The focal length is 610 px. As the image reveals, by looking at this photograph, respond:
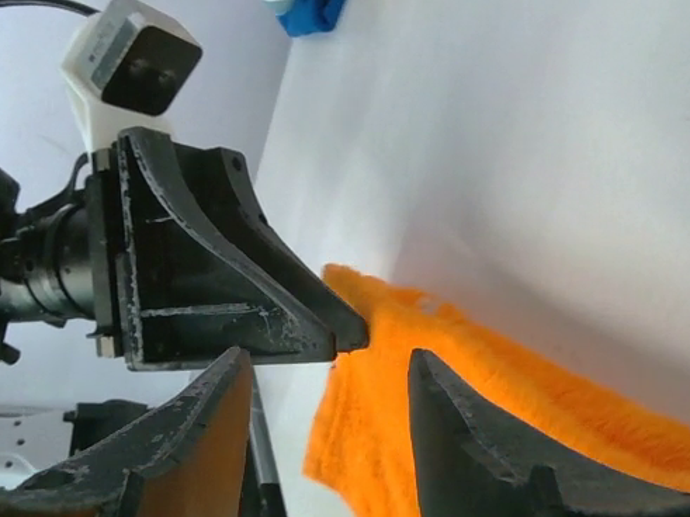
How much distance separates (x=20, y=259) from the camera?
28.8cm

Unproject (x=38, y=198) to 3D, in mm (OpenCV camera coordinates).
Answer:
(-344, -67, 677)

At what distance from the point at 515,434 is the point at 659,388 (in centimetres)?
9.7

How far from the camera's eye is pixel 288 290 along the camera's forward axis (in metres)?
0.258

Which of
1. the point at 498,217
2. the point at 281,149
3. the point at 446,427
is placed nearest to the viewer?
the point at 446,427

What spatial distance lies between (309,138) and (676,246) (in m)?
0.374

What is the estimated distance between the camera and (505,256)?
240 millimetres

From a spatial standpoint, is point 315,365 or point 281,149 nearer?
point 315,365

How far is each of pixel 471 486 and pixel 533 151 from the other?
17.5 centimetres

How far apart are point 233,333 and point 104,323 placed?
0.054 meters

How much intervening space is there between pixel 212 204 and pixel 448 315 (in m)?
0.121

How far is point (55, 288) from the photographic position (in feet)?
0.925

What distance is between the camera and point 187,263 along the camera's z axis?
249mm

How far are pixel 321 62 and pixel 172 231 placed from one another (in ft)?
0.999

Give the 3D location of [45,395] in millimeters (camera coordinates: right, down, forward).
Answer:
(-407, 186, 805)

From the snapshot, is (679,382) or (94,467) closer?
(94,467)

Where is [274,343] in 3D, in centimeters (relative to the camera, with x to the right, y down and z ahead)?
(-2.8, 3.4, 23.7)

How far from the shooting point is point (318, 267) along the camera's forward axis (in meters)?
0.444

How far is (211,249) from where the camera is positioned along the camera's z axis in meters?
0.237

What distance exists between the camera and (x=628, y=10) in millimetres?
197

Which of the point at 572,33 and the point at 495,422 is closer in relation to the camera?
the point at 495,422

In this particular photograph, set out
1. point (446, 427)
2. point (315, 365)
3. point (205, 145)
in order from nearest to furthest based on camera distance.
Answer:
point (446, 427), point (315, 365), point (205, 145)

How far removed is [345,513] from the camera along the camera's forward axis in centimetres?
34.5
